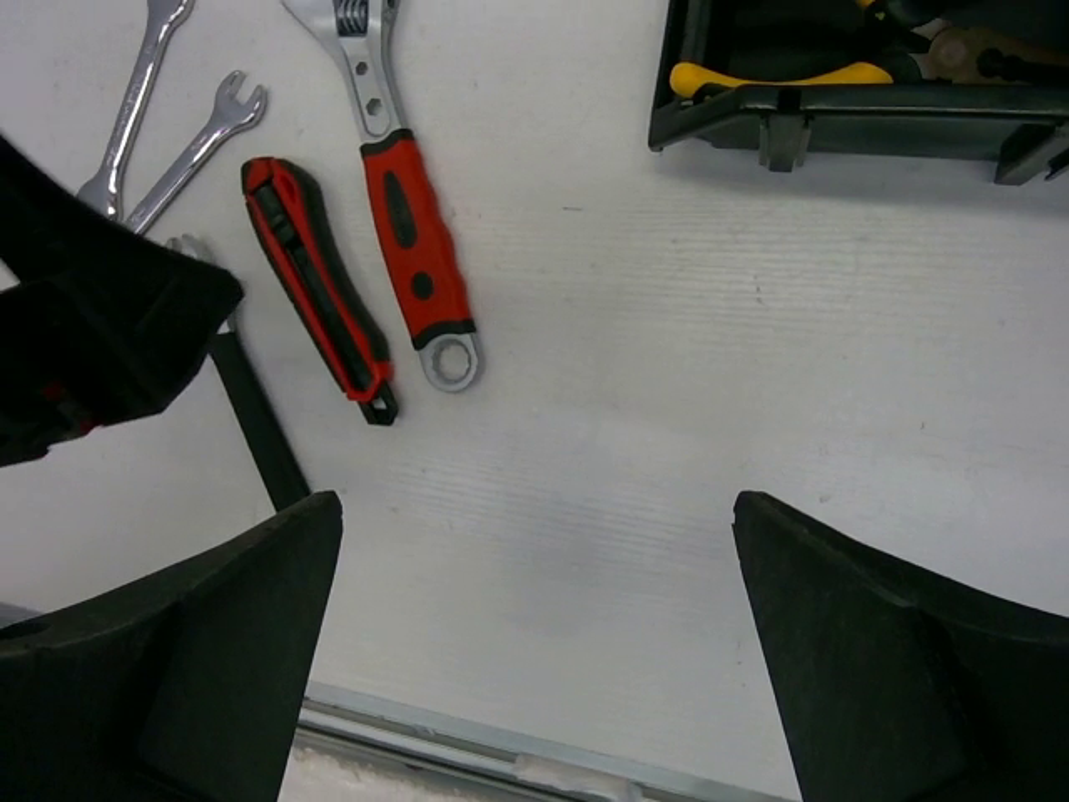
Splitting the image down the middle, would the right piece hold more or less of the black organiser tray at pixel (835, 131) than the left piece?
more
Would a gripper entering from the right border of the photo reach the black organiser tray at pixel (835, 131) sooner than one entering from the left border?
yes
